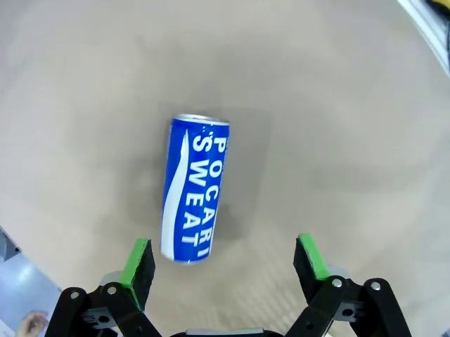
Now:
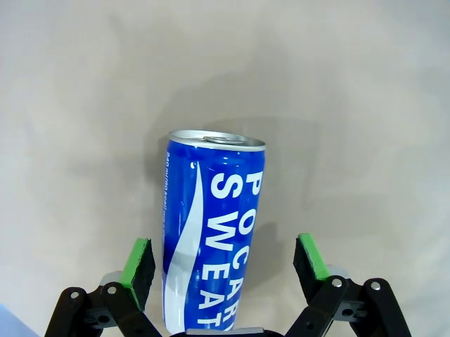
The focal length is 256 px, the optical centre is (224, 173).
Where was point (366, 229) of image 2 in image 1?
[313, 193]
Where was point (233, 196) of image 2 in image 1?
[206, 150]
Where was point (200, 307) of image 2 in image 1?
[184, 227]
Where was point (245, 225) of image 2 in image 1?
[214, 170]
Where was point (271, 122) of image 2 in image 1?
[239, 111]
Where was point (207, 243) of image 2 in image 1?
[189, 179]
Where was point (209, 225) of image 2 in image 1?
[191, 167]
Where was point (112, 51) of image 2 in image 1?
[138, 62]
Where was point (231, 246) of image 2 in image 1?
[204, 182]
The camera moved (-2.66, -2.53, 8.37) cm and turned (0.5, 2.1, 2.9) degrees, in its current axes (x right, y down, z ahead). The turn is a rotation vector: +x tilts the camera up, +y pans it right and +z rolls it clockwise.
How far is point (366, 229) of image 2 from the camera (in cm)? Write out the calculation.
Same point in image 1: (313, 193)
Lens distortion: too large to triangulate
Estimated depth ≈ 17.3 cm
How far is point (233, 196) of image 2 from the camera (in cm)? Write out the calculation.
Same point in image 1: (206, 150)
Lens distortion: small
With the camera's turn undone = (206, 150) rotated by (-0.5, -2.1, -2.9) degrees = (195, 153)
Shift in y = 153 - 196 = -43 px
Pixels from centre = 153 - 173 = -20 px
Depth = (focal length * move down - pixels from centre * move ahead) / shift = (256 * (-2.53) - (-20) * 8.37) / (-43) = (-647.68 - (-167.4)) / (-43) = -480.28 / (-43) = 11.2 cm
